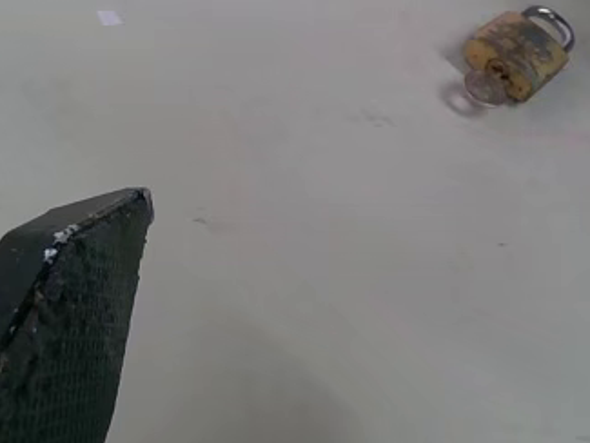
The estimated depth of the spot at <245, 389> from the camera is 12.4 centimeters.
In camera coordinates, the spot at <478, 126> has a depth of 18.6 centimeters.
Compared with the spot at <583, 175>, the spot at <514, 4> is farther from the lens by 3.4 centimeters.
Along the camera's viewing axis, the spot at <77, 380> is 7.7 centimeters out.
